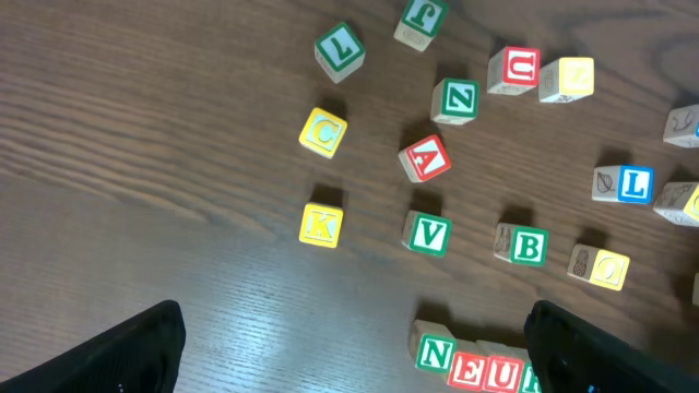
In the image, should the red-lettered cube near (423, 157) move up or down to reach the small wooden cube near (566, 85)?
A: down
B: up
Answer: B
Looking at the picture, would you say the small wooden cube near (566, 85) is left or right of the yellow block near (326, 127)?
A: right
B: left
Answer: A
The red-lettered cube near (423, 157) is the destination. Which way should the small wooden cube near (566, 85) be pushed: left or right?
A: right
B: left
Answer: B
Is the yellow block near (326, 127) narrow enough for fingers limited to a 1 cm opening?
A: No
B: Yes
Answer: A
